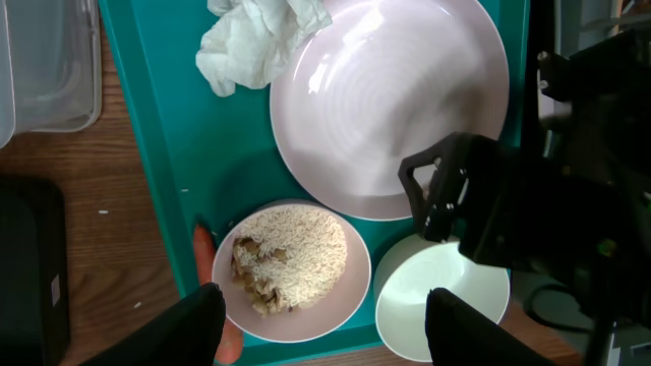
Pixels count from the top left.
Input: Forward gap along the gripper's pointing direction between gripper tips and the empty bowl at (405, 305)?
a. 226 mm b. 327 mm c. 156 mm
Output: c
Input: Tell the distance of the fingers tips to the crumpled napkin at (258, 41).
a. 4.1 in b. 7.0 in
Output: b
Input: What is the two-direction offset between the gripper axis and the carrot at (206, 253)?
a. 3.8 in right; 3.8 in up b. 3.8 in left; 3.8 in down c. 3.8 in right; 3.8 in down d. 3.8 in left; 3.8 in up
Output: b
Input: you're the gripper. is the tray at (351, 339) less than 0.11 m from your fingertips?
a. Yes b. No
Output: b
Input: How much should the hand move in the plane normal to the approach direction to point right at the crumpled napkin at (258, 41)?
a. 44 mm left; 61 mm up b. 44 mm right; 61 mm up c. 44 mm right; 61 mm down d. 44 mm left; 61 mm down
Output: a
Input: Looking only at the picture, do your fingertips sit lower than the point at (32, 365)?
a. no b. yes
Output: a
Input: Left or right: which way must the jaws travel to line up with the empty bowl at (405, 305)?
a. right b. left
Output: a
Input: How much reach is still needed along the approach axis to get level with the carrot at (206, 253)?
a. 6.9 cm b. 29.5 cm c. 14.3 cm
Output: c
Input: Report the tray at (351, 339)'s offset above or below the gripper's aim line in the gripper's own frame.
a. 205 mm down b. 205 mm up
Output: a
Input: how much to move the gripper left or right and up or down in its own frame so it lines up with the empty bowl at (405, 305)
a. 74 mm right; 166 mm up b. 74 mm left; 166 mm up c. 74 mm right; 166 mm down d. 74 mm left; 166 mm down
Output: c
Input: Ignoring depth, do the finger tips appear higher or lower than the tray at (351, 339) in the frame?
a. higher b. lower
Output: a
